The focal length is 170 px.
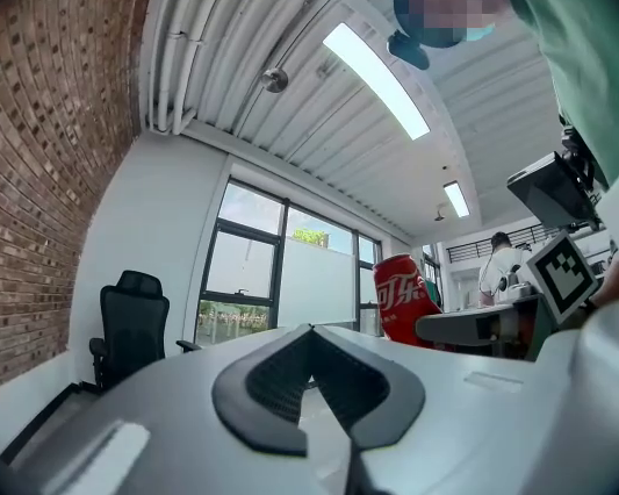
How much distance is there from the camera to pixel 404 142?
175.0 centimetres

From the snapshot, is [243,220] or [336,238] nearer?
[243,220]

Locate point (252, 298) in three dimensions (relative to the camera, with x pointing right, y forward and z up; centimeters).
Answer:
(-67.2, 198.3, -60.1)

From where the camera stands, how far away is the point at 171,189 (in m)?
1.392

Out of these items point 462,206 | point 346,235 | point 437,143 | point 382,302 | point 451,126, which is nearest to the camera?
point 382,302

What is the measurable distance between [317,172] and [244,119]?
3.988 ft

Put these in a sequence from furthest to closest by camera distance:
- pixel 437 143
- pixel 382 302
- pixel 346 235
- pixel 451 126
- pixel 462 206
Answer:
pixel 346 235 → pixel 462 206 → pixel 437 143 → pixel 451 126 → pixel 382 302

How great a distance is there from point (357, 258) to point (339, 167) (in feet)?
5.729

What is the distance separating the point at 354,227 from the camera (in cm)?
339.0

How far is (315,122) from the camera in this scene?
1.657m

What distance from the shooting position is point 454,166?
75.69 inches

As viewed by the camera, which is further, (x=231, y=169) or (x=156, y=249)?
(x=231, y=169)

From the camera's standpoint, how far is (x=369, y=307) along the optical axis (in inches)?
130.65

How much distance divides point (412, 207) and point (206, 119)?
3596mm

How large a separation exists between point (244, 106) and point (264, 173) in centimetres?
83.1

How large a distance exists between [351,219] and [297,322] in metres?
1.955

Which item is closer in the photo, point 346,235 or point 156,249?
point 156,249

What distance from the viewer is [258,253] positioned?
85.00 inches

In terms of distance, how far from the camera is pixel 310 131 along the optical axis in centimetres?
176.3

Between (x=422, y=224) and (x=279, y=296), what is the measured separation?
3.583 meters

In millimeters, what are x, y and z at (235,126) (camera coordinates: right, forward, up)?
(-864, 1697, 1411)

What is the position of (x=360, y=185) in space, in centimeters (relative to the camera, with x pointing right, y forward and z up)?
(81.0, 262.3, 98.3)

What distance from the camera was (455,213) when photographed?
3047mm
